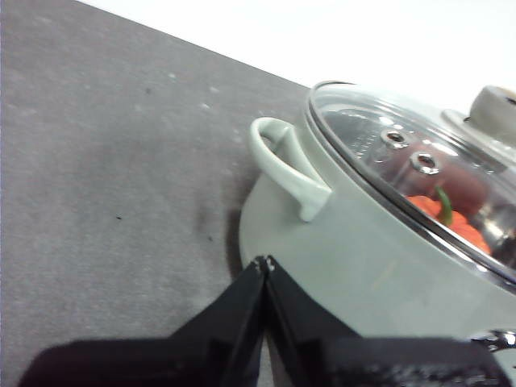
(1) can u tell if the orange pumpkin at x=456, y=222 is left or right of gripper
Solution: Right.
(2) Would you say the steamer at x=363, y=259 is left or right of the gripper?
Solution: Right.
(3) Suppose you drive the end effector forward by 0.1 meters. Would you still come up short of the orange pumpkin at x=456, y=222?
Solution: Yes.
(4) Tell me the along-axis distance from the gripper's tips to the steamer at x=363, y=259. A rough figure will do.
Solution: Roughly 0.05 meters.
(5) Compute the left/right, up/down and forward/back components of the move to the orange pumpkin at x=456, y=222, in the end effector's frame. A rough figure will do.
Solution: Right 0.14 meters, down 0.05 meters, forward 0.14 meters.
